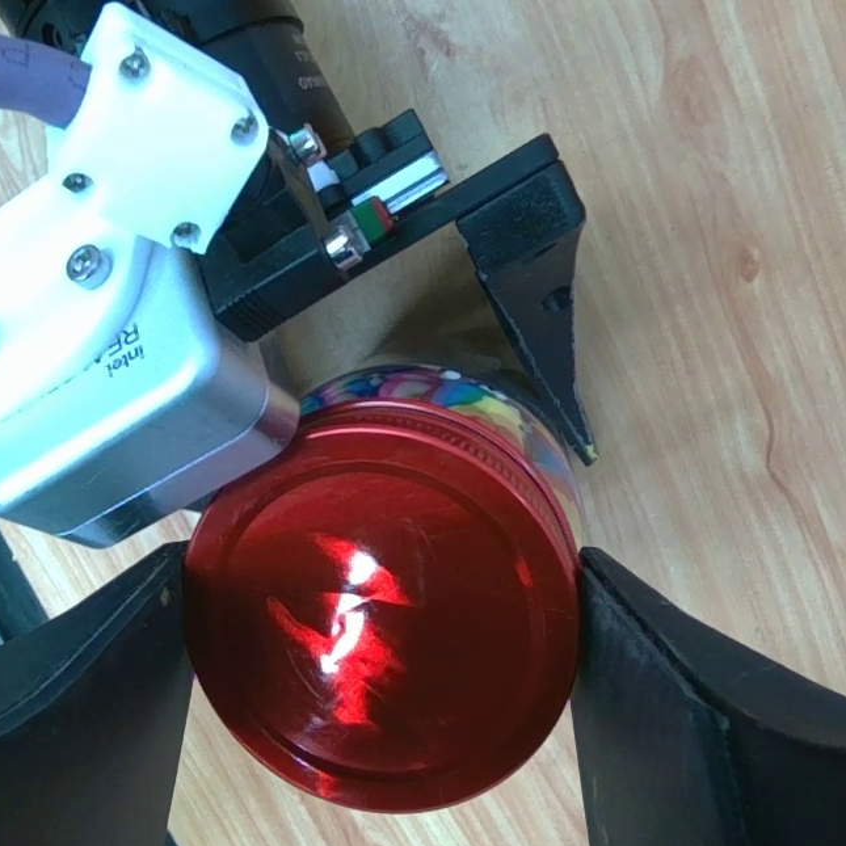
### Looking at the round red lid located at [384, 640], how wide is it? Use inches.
2.6 in

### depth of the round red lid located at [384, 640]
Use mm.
130 mm

